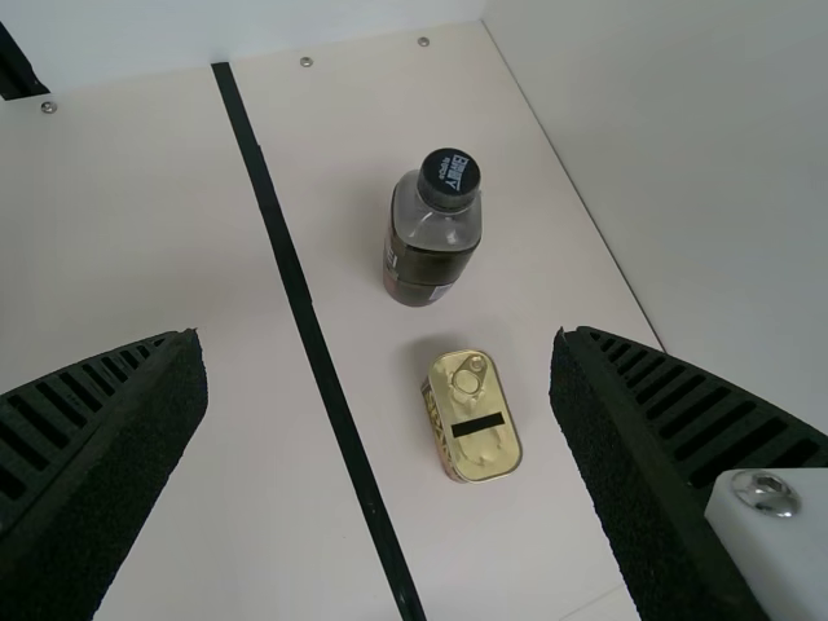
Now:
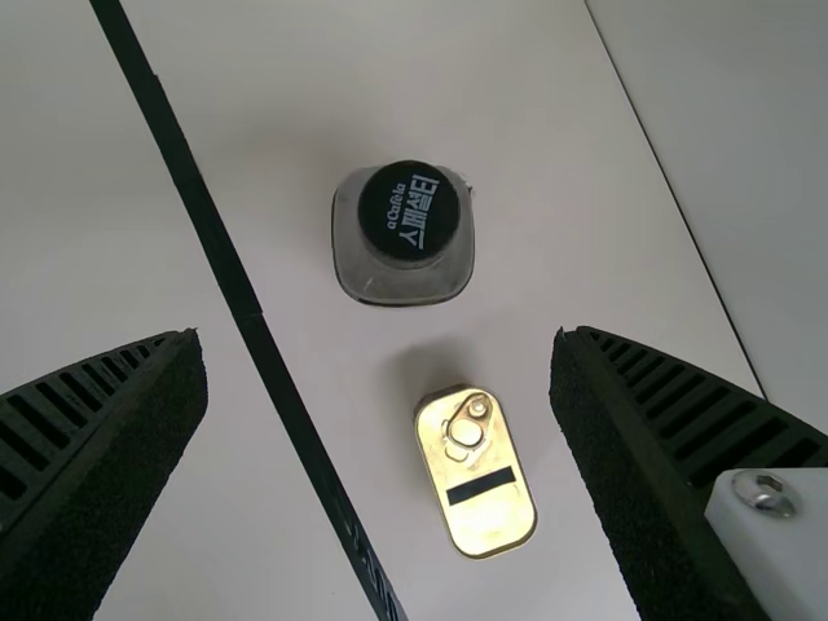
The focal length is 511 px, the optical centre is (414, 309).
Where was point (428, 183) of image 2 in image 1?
[463, 159]
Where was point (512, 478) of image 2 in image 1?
[502, 421]
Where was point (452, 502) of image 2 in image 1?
[455, 435]
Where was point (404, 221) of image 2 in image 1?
[448, 176]
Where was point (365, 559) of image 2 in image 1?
[374, 507]
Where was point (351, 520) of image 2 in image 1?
[365, 471]
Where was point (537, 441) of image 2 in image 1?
[519, 419]
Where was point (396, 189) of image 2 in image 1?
[444, 160]
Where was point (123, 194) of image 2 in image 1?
[221, 212]
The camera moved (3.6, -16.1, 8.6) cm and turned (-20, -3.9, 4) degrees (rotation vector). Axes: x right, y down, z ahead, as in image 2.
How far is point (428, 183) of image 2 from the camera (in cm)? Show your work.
In image 1: (463, 159)
Lens distortion: small
Without the rotation = (463, 159) rotated by (20, 3.9, -4) degrees = (492, -75)
Parallax in y = -75 - 183 = -258 px
Pixels from centre = -75 - 309 = -384 px
Depth = (focal length * move down - pixels from centre * move ahead) / parallax = (511 * (-16.1) - (-384) * 8.6) / (-258) = (-8227.1 - (-3302.4)) / (-258) = -4924.7 / (-258) = 19.1 cm
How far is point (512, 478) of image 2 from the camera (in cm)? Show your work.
In image 1: (502, 421)
Lens distortion: small
Without the rotation = (502, 421) rotated by (20, 3.9, -4) degrees = (539, 233)
Parallax in y = 233 - 478 = -245 px
Pixels from centre = 233 - 309 = -76 px
Depth = (focal length * move down - pixels from centre * move ahead) / parallax = (511 * (-16.1) - (-76) * 8.6) / (-245) = (-8227.1 - (-653.6)) / (-245) = -7573.5 / (-245) = 30.9 cm
